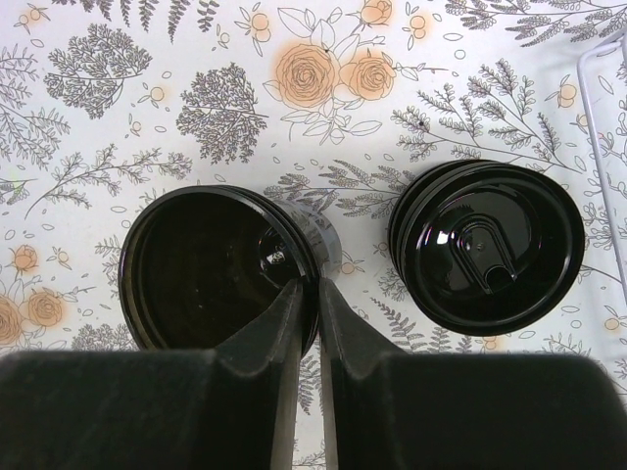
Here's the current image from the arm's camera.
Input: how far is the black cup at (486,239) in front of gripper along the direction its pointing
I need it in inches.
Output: 2.1 inches.
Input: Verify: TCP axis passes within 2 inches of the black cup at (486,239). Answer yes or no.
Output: No.
